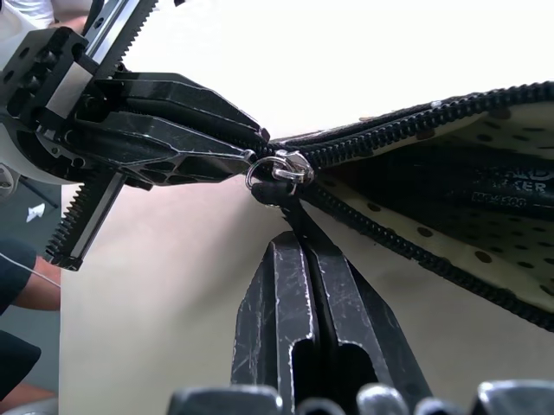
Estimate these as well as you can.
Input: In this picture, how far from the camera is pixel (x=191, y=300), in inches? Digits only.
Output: 6.2
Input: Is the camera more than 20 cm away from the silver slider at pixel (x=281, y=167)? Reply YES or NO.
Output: NO
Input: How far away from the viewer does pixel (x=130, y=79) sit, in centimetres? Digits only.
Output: 10.8
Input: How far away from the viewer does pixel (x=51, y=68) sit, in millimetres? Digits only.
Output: 102
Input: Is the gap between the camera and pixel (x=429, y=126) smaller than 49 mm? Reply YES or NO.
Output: NO
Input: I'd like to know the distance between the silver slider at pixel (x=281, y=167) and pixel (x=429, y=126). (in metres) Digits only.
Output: 0.035
